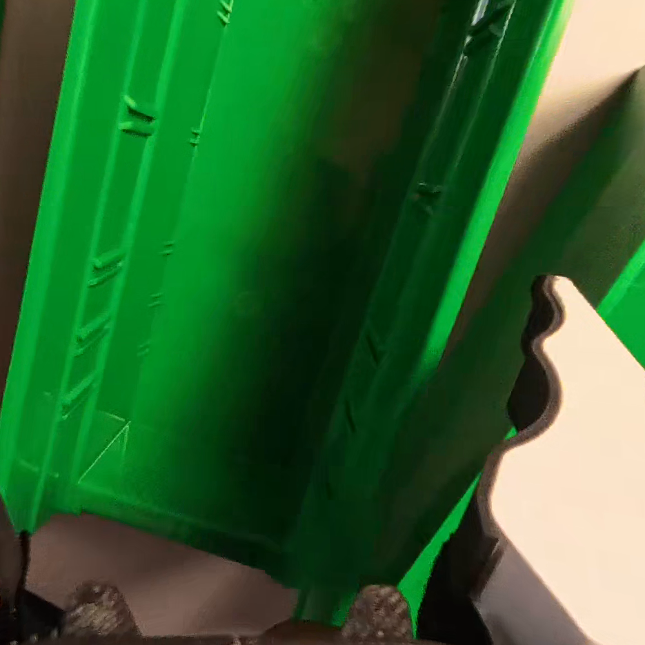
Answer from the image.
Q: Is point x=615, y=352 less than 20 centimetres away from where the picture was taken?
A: yep
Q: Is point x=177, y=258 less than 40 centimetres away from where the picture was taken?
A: yep
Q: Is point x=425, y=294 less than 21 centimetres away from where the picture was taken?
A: yep
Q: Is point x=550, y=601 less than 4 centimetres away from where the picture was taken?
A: nope
